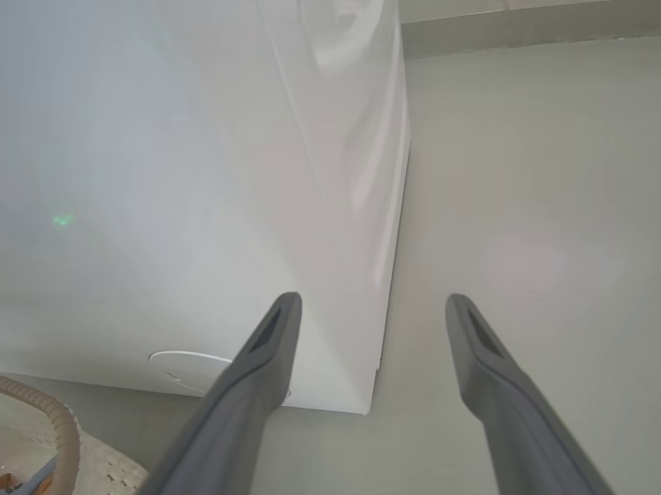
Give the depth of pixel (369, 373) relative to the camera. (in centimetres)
31 centimetres, roughly.

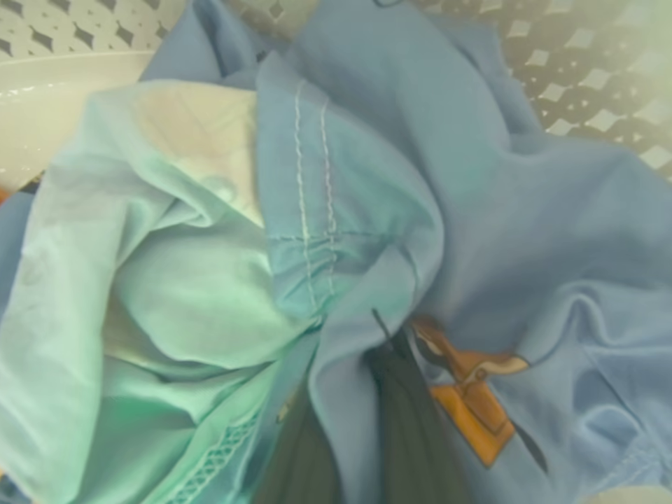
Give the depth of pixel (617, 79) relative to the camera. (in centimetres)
9 centimetres, roughly.

